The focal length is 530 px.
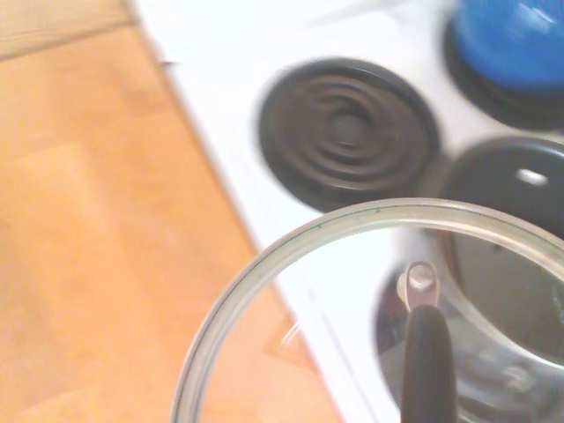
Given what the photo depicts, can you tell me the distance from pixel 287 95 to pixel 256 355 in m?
0.265

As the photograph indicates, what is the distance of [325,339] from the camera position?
44.0 cm

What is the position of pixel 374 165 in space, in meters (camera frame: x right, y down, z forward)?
(0.084, -0.049, 0.520)

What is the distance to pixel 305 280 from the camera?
0.459 m

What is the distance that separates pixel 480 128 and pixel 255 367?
0.345 m

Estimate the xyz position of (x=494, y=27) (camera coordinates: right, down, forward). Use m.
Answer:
(0.215, -0.196, 0.558)

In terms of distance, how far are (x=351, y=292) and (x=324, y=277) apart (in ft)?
0.086

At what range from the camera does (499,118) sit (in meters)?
0.568

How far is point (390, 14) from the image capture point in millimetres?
617

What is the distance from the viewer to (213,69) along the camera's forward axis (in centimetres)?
54.5

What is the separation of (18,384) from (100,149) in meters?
0.207

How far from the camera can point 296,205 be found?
1.627ft

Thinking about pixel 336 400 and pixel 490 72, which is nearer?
pixel 336 400

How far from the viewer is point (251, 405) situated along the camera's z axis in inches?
16.21

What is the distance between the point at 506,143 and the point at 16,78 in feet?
1.579

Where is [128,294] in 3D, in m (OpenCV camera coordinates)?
(-0.132, 0.065, 0.434)

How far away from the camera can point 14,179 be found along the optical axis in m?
0.457

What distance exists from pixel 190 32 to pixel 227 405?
0.373 meters

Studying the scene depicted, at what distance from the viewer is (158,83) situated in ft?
1.716
